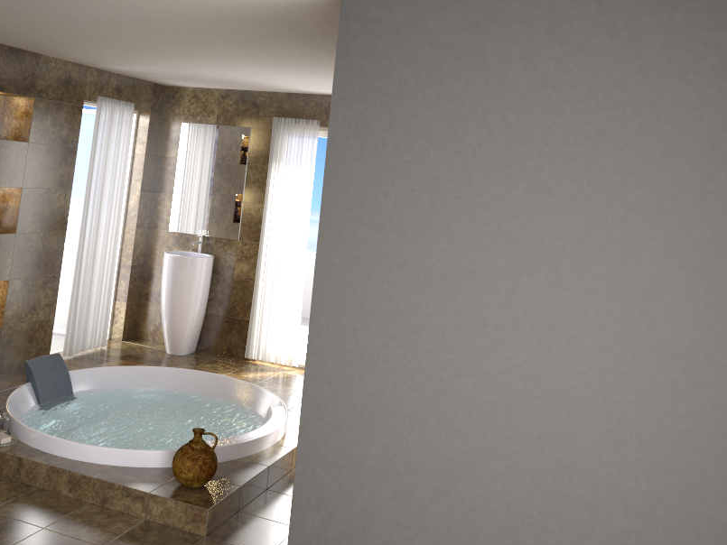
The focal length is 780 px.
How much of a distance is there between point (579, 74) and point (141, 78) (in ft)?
17.6

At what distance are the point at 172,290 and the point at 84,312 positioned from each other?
2.51 ft

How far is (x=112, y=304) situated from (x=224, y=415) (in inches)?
103

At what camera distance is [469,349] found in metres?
2.96

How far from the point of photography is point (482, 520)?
9.83 feet

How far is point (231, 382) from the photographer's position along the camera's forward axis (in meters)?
6.06

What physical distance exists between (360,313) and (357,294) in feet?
0.23

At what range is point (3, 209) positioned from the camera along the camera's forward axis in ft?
20.2

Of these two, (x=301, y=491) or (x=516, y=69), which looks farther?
(x=301, y=491)

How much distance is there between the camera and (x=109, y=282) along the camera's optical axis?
7.29 metres

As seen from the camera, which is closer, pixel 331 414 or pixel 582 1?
pixel 582 1

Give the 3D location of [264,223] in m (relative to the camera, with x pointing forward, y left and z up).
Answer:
(7.35, 0.93, 0.45)

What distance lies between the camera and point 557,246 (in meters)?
2.82

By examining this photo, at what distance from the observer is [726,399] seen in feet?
8.86

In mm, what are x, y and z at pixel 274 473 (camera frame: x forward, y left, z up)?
(4790, 505, -1101)

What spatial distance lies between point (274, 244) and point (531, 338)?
469 cm

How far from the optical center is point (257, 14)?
11.9 ft

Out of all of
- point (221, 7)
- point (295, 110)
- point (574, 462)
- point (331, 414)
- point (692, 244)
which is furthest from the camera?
point (295, 110)

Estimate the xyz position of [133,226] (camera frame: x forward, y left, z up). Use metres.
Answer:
(7.62, 2.24, 0.43)

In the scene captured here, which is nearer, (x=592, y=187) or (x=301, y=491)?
(x=592, y=187)

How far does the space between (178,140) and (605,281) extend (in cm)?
568

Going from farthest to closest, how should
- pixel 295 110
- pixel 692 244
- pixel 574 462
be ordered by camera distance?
pixel 295 110 > pixel 574 462 > pixel 692 244

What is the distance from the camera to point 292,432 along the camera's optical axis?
17.4 feet
